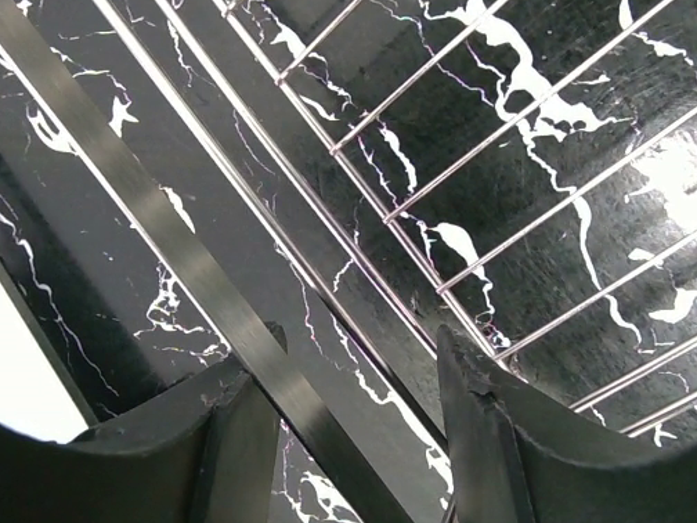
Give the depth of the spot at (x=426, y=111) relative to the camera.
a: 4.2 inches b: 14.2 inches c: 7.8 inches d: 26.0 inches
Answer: c
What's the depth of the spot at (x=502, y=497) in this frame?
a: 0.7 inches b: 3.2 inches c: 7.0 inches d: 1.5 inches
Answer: b
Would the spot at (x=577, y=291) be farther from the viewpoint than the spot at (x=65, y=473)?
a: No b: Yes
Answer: b
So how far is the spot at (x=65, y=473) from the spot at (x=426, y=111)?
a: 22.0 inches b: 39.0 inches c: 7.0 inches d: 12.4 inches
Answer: c
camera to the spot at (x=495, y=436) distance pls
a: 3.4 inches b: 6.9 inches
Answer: a
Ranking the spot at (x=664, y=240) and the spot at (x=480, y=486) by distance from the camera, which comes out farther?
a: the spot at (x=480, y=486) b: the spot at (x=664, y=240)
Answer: b
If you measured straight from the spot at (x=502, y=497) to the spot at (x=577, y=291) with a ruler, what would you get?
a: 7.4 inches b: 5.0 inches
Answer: b
